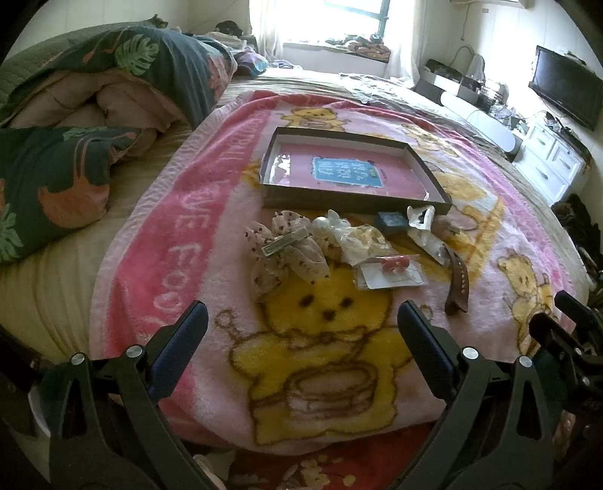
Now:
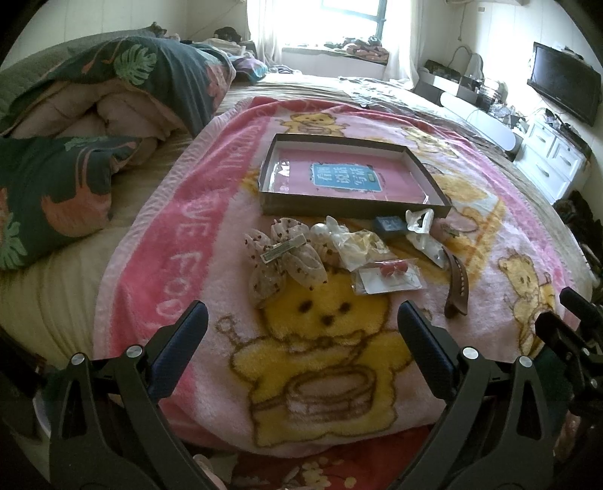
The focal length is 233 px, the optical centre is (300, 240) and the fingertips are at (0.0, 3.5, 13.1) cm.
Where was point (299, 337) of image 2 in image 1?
[300, 332]
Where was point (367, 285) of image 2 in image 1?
[368, 280]
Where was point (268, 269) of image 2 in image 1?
[269, 262]
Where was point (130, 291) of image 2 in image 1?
[127, 284]
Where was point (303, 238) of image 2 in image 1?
[305, 231]
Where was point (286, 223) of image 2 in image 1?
[287, 216]
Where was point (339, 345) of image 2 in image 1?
[341, 341]
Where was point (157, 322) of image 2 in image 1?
[154, 316]
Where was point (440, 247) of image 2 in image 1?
[440, 244]
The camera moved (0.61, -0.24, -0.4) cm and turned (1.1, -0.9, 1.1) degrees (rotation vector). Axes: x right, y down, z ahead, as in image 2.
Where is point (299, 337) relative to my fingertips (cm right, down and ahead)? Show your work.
Same point in image 1: (300, 332)
Lens distortion: small
Without the rotation = (300, 332) rotated by (-1.1, 0.9, -1.1) degrees = (305, 337)
Disparity in x = 305 - 299 = 6 px, too small to triangulate
Depth ≈ 20.3 cm
Right of the camera ≈ -0.1 cm
Down from the camera ≈ 9.0 cm
From the fingertips = (right, down, depth) - fingertips = (-0.1, 9.0, 20.3) - (0.0, 3.5, 13.1) = (-0.1, 5.5, 7.2) cm
Between the fingers? no
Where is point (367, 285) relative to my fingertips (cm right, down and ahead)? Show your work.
Same point in image 1: (368, 280)
Lens distortion: small
Without the rotation = (368, 280) rotated by (-1.1, 0.9, -1.1) degrees = (373, 283)
Disparity in x = 373 - 367 = 6 px, too small to triangulate
Depth ≈ 23.7 cm
Right of the camera ≈ 7.1 cm
Down from the camera ≈ 4.8 cm
From the fingertips = (right, down, depth) - fingertips = (7.1, 4.8, 23.7) - (0.0, 3.5, 13.1) = (7.1, 1.3, 10.6) cm
Between the fingers? no
